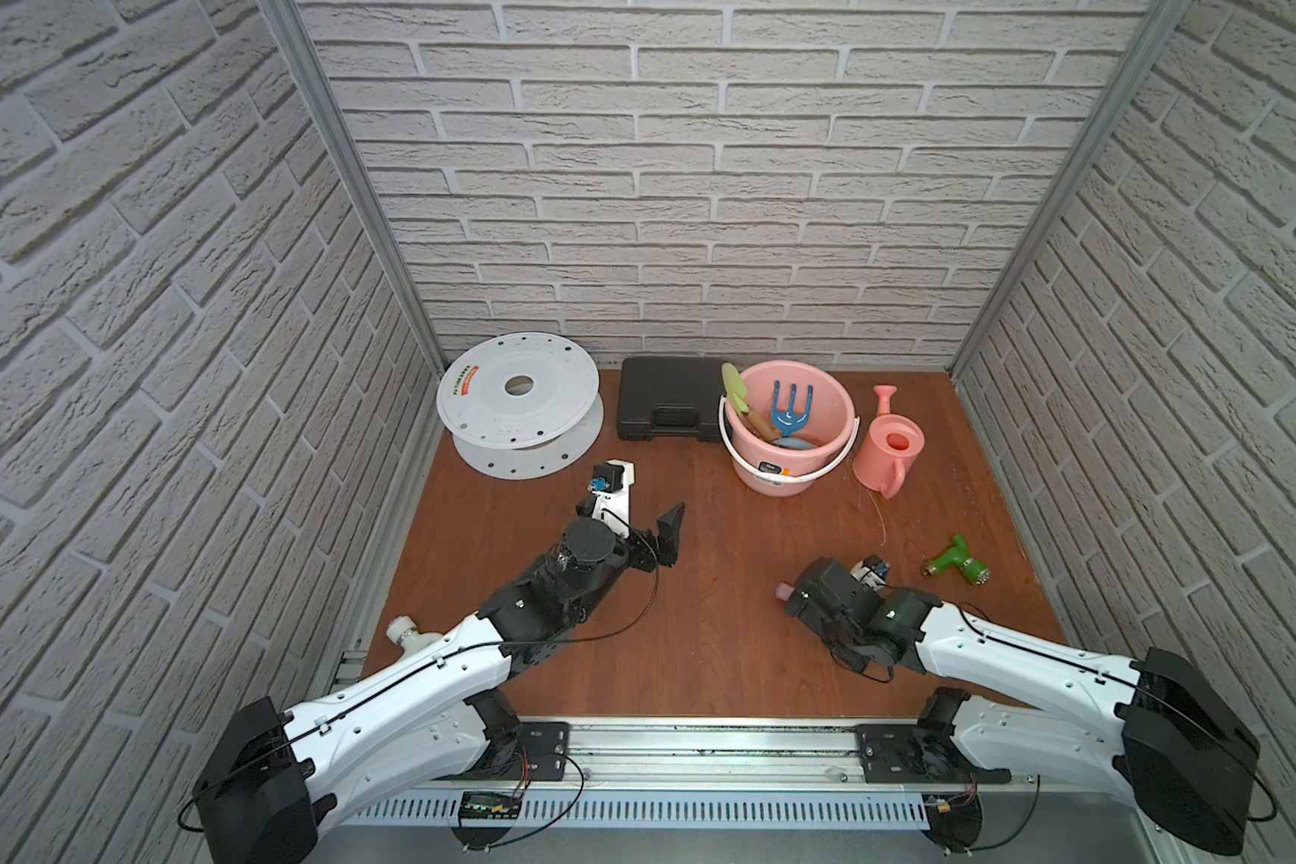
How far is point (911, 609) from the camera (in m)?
0.607
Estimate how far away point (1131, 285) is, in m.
0.795
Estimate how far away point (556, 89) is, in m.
0.819
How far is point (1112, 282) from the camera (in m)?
0.830
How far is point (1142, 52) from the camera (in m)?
0.759
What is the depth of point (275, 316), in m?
0.743
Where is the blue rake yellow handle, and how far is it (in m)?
(790, 421), 1.006 m
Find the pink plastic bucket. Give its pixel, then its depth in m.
(798, 419), 1.010 m
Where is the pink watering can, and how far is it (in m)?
(889, 444), 0.951 m
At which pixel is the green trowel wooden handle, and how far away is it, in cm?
(733, 382), 94.7 cm
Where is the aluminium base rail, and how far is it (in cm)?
(619, 772), 74.5 cm
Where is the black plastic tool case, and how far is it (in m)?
(657, 401), 1.076 m
